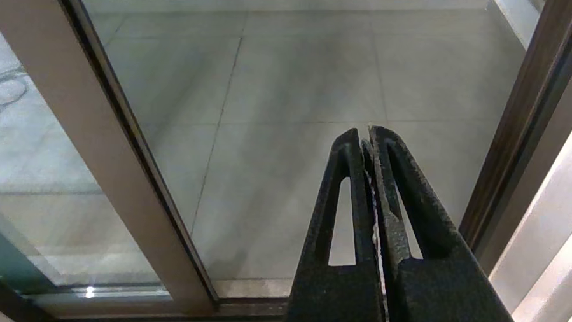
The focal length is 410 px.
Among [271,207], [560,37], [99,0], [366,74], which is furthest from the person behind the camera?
[99,0]

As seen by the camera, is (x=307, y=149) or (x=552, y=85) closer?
(x=552, y=85)

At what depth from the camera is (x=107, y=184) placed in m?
0.666

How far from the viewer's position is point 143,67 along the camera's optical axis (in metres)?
1.689

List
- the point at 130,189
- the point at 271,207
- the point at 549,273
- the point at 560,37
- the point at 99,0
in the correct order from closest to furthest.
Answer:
1. the point at 560,37
2. the point at 549,273
3. the point at 130,189
4. the point at 271,207
5. the point at 99,0

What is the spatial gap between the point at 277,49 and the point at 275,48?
13mm

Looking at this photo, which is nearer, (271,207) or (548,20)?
(548,20)

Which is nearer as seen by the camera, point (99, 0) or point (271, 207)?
point (271, 207)

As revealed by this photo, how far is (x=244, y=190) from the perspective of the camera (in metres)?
1.249

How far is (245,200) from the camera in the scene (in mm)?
1224

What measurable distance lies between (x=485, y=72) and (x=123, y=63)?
142.9cm

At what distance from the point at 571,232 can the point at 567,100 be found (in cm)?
16.7

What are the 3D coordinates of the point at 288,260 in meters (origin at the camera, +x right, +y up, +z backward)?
(0.010, -0.259, -1.083)

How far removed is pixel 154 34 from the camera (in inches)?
72.27

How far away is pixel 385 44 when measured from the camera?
5.477ft

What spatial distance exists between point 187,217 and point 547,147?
38.18 inches

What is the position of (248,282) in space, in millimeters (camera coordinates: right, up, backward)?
(-91, -305, -1059)

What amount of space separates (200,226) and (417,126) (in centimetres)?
75.8

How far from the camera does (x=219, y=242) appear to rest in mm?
1145

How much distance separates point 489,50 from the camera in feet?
5.180

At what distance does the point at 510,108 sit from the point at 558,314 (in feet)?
0.937

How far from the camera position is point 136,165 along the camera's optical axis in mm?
643

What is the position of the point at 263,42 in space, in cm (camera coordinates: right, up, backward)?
(-9.2, 49.9, -174.1)
